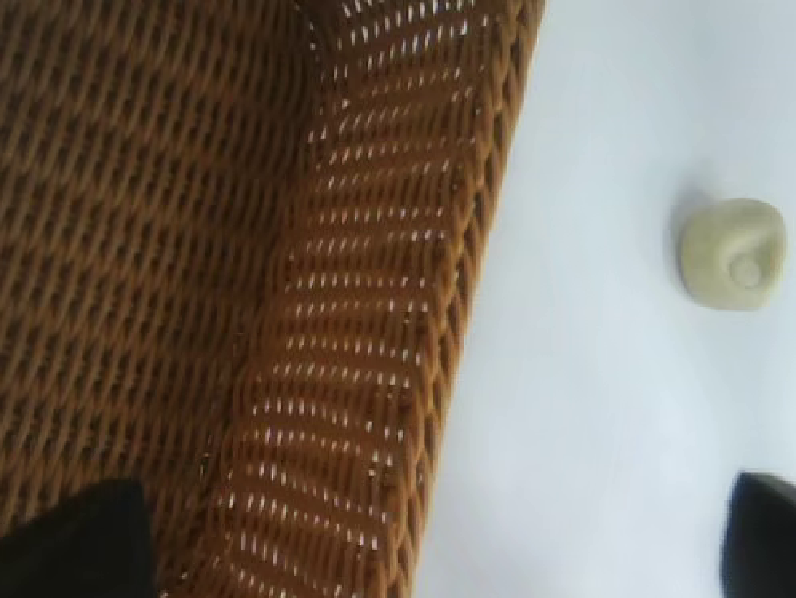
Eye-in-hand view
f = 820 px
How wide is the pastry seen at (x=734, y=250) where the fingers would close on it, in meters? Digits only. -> 0.057
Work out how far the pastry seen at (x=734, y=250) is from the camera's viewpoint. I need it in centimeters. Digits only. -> 44.4
